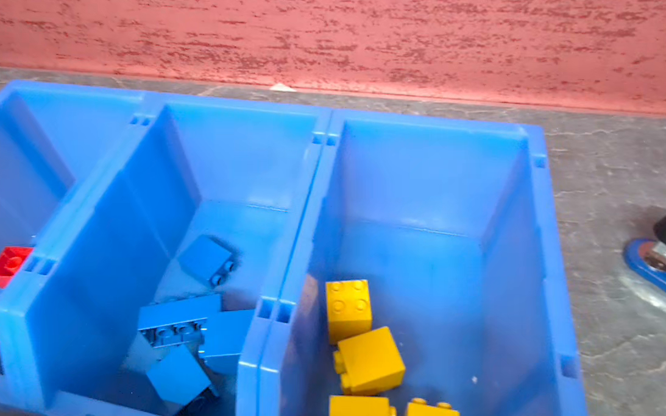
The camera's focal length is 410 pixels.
How far from the camera would you say the spot at column 9, row 30 is? [millimeters]
=> 597 millimetres.
Quick one: depth of the spot at column 27, row 70? [millimeters]
=> 600 millimetres.
Is the spot at column 524, row 209 at less than 710 millimetres from the camera?
=> Yes.
Guess how far the spot at column 15, row 173 is from the lens. [millimeters]
=> 361 millimetres.
Measure the spot at column 9, row 30 to the spot at column 136, row 106, straight line. [millimeters]
=> 430 millimetres.
Report the point-to-point distance between the spot at column 15, row 173 and the spot at column 27, row 70. [millimeters]
=> 333 millimetres.
does the spot at column 136, row 106 exceed 200 millimetres in distance from the camera
=> Yes.
Work out how far the spot at column 187, row 242 is from the spot at column 524, row 209. [millimeters]
=> 286 millimetres.
